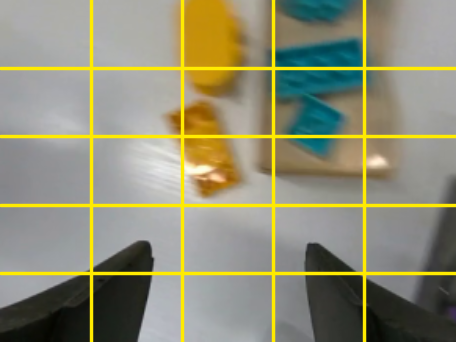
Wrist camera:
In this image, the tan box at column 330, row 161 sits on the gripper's right.
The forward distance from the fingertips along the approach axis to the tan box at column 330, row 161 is 122 millimetres.
